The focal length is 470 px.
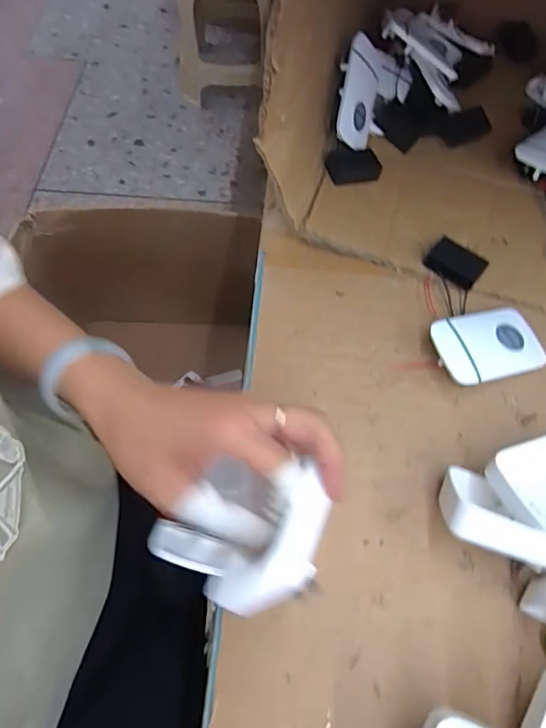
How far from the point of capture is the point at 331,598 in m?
0.324

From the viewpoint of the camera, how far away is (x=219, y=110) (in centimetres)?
160.5

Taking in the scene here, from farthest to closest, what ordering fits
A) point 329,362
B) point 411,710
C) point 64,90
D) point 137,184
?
point 64,90 > point 137,184 > point 329,362 > point 411,710

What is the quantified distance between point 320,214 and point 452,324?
160 millimetres

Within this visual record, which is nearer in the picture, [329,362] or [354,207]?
[329,362]

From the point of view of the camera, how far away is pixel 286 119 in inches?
14.05

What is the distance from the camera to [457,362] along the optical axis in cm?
36.8

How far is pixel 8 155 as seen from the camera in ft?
4.973

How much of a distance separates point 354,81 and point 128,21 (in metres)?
1.777

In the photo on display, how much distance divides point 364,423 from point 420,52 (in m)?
0.389

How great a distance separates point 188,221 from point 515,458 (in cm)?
75.1

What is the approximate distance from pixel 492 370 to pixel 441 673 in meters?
0.214

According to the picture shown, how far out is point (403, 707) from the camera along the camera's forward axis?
294 mm

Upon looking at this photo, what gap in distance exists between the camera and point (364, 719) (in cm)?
29.1

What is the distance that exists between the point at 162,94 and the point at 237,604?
176.7 centimetres

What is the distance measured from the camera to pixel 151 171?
149.1 centimetres

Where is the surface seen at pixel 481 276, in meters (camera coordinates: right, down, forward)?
(0.190, -0.080, 0.418)

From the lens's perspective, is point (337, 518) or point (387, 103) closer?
point (337, 518)

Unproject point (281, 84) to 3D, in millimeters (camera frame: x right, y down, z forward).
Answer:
(6, -195, 323)

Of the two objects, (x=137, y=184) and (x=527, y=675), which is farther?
(x=137, y=184)

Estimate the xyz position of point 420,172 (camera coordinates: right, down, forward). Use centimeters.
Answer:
(15.1, -19.6, 46.8)

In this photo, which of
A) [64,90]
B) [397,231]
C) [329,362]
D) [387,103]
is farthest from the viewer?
[64,90]

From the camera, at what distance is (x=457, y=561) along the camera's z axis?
1.085 feet
